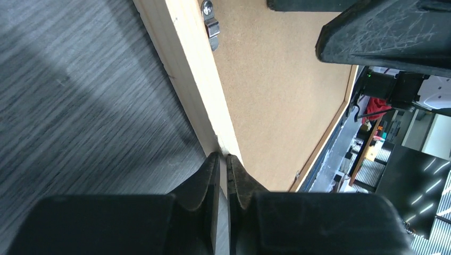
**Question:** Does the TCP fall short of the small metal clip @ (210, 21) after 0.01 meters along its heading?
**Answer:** Yep

